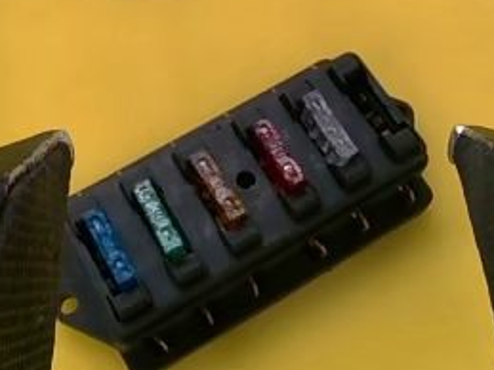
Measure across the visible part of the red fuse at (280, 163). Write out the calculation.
Physical size ~ 2.1 cm
Endpoints: (254, 123), (299, 193)
Apparent size = sqrt((299 - 254)**2 + (193 - 123)**2) = 83 px
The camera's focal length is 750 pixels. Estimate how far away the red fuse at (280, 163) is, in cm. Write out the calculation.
Depth = focal length * physical size / apparent size = 750 * 2.1 / 83 = 19.0 cm
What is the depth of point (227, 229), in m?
0.182
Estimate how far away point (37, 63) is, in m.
0.227
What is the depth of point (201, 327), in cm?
18.5
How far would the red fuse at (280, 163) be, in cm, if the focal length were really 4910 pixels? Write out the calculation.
Depth = focal length * physical size / apparent size = 4910 * 2.1 / 83 = 124.2 cm
